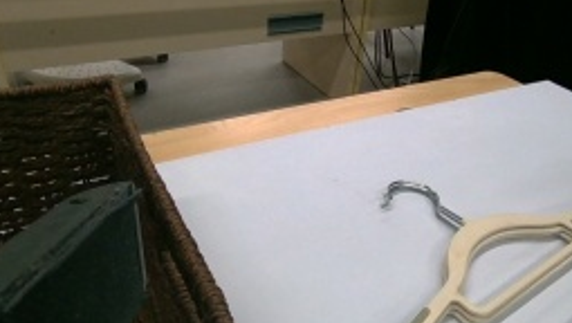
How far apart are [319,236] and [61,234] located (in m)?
0.34

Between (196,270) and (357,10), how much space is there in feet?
5.49

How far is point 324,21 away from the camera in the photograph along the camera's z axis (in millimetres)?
1705

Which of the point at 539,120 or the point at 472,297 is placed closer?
the point at 472,297

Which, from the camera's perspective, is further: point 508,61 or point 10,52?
point 508,61

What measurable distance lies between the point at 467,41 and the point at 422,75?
0.710 ft

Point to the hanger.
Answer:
(499, 247)

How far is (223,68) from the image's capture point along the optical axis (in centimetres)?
223.9

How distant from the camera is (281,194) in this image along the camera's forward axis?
45.0cm

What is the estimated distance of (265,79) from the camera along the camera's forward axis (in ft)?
7.10

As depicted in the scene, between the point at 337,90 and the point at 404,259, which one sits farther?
the point at 337,90

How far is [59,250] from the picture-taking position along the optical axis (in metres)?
0.07

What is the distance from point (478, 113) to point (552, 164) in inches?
4.98

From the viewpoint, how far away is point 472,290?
1.162 feet

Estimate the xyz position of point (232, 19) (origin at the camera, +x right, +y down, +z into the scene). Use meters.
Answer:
(-0.167, -0.449, 1.559)

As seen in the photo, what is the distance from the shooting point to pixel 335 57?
1946 millimetres

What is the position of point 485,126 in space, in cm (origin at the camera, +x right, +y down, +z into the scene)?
(24.4, -4.3, 57.9)

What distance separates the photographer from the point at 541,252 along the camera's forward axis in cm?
39.2
